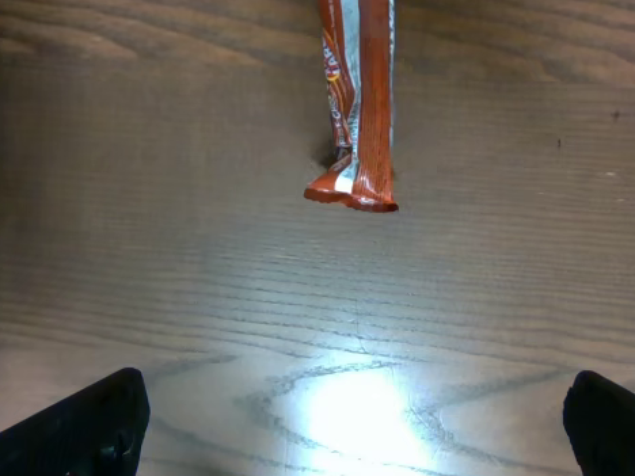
Which one is closer up, the spot at (577,393) or the spot at (128,248)?
The spot at (577,393)

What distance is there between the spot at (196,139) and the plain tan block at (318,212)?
There isn't a plain tan block in this view.

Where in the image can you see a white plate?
I can't tell, because I don't see any white plate.

Seen from the camera, which is farther off, the spot at (352,175) or the spot at (616,415)?
The spot at (352,175)

